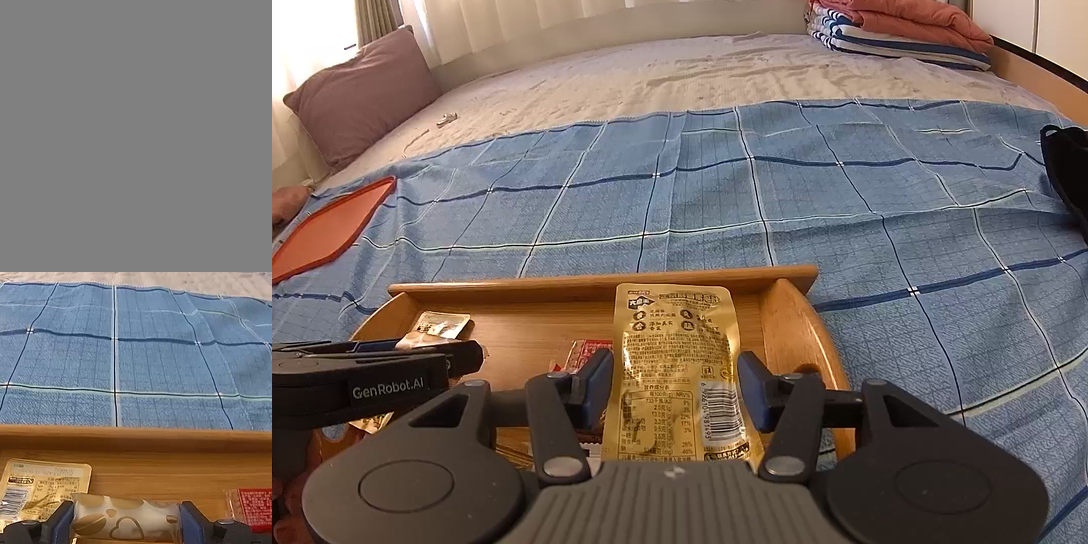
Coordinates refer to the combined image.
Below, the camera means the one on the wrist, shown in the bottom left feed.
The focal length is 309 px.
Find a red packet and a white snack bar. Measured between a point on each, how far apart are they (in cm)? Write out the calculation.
Red packet: at (265, 508), depth ~ 20.3 cm
White snack bar: at (123, 522), depth ~ 14.0 cm
Difference across the image ~ 10.2 cm
Depth difference = 20.3 - 14.0 = 6.3 cm
Distance = sqrt(difference across the image**2 + depth difference**2) = sqrt(10.2**2 + 6.3**2) = 12.0 cm
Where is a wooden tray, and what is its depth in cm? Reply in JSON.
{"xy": [152, 438], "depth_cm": 23.2}
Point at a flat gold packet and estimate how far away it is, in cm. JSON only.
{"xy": [36, 483], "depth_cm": 20.7}
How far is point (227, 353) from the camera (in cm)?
37.3
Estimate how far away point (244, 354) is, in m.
0.373
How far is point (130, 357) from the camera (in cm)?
34.7
